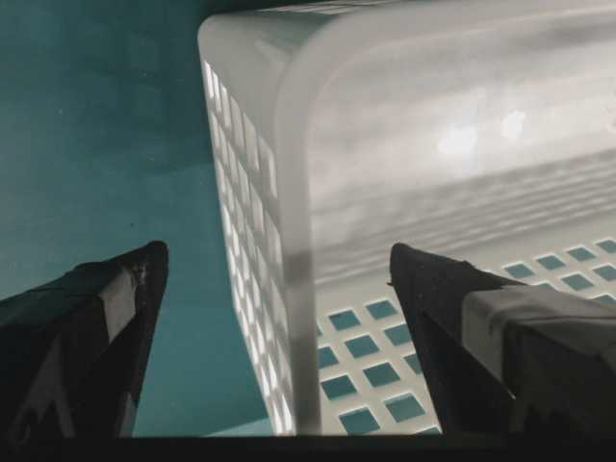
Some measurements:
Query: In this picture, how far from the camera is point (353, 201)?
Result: 24.1 centimetres
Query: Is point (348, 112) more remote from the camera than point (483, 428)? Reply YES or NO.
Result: YES
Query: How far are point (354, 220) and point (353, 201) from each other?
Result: 0.8 centimetres
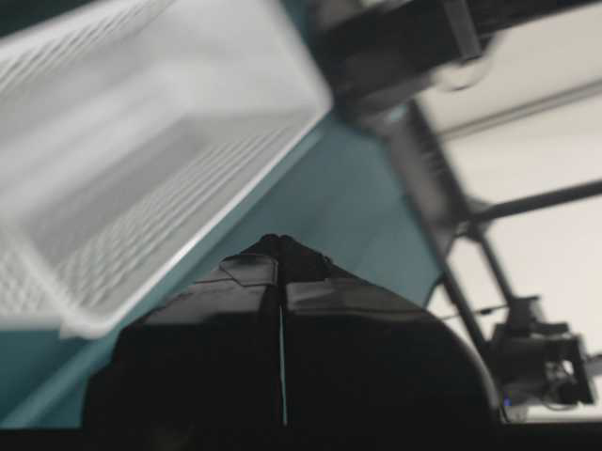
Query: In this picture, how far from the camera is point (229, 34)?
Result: 48.1 centimetres
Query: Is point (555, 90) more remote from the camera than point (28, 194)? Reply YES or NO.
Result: YES
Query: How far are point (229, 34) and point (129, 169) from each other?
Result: 13.5 centimetres
